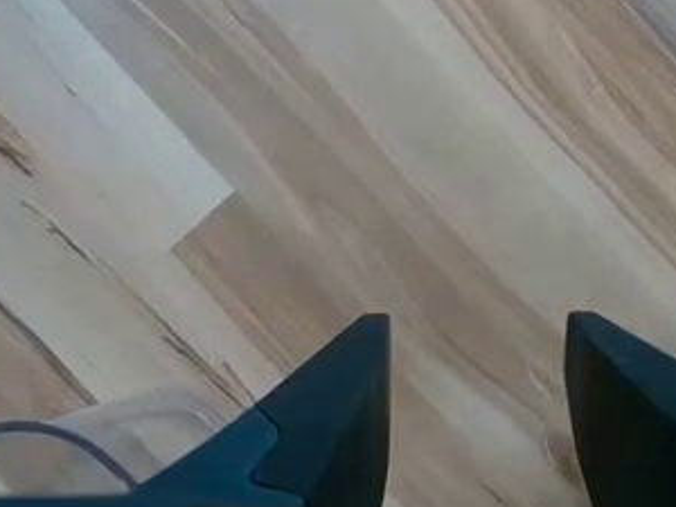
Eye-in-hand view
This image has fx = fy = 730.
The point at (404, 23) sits 10.8 inches from the camera.
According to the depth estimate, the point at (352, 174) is 10.9 inches from the camera.
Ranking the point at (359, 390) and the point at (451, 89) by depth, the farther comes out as the point at (451, 89).
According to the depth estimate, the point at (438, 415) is 10.7 inches from the camera.
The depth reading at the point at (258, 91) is 11.0 inches.
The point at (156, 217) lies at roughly 11.1 inches from the camera.
